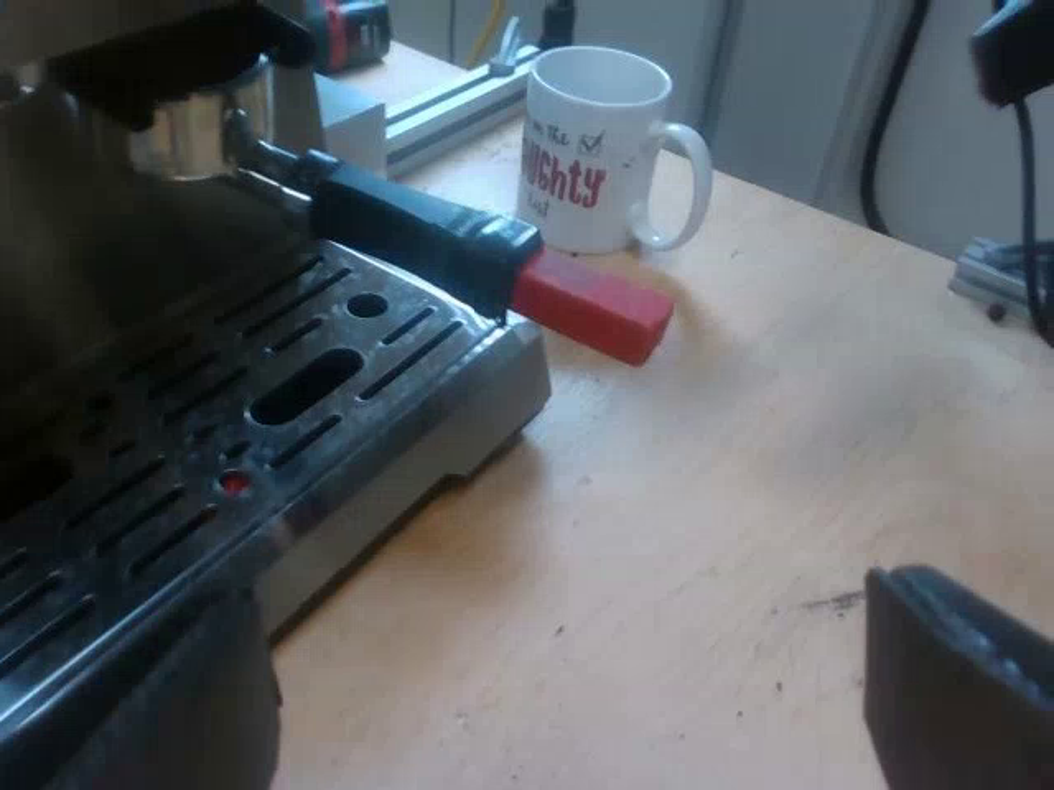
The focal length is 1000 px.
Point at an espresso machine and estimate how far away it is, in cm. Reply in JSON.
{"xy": [224, 377], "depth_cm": 39.5}
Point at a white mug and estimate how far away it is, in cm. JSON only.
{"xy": [595, 127], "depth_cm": 53.9}
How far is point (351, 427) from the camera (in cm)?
38.1
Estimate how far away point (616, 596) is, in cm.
40.4
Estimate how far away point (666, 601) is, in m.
0.40
